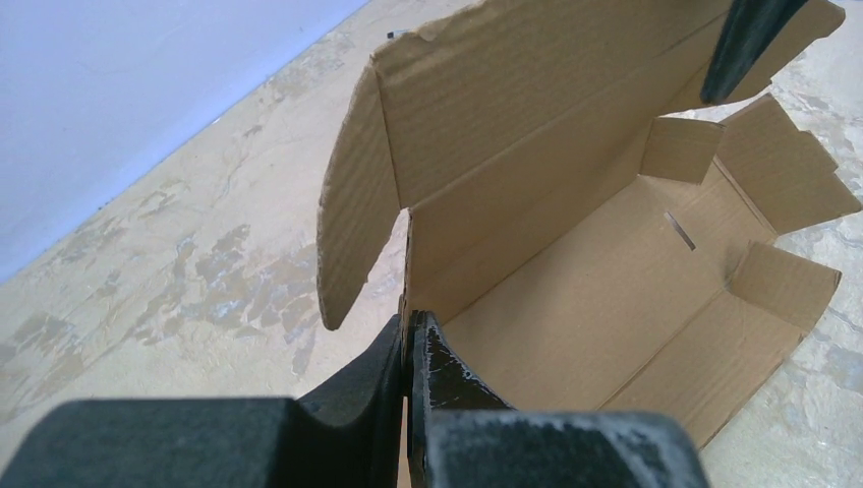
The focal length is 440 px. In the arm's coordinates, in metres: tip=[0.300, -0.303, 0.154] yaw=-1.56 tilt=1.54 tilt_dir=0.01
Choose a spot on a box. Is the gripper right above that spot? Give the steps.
Box: at (619, 299)
Spot straight below the gripper: (415, 318)
Offset right in the image ≈ 0.096 m
Offset up in the image ≈ 0.072 m
Image right, in the arm's axes = (cos(yaw), sin(yaw)) = (cos(-1.56), sin(-1.56)) = (0.011, -1.000)
Image up, in the arm's axes = (-sin(yaw), cos(yaw)) = (1.000, 0.011)
Move = offset right × image right + offset up × image up = 0.096 × (0.011, -1.000) + 0.072 × (1.000, 0.011) = (0.073, -0.095) m
New position = tip + move = (0.300, -0.303) + (0.073, -0.095) = (0.373, -0.398) m
Length of the move = √(0.073² + (-0.095)²) = 0.120 m
Lined up (within 0.02 m)? 0.120 ≥ 0.02, so no
